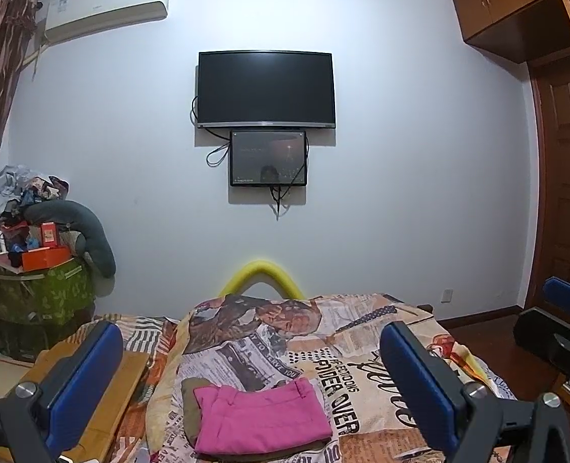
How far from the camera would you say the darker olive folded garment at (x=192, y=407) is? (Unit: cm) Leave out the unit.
54.2
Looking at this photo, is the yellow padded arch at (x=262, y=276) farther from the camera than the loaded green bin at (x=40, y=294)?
Yes.
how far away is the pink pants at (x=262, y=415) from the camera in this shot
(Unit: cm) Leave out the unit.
51.7
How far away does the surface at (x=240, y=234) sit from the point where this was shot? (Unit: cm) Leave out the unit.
168.4
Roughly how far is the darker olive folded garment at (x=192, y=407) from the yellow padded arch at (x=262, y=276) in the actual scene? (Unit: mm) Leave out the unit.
1175
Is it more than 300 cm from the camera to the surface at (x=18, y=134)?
No.
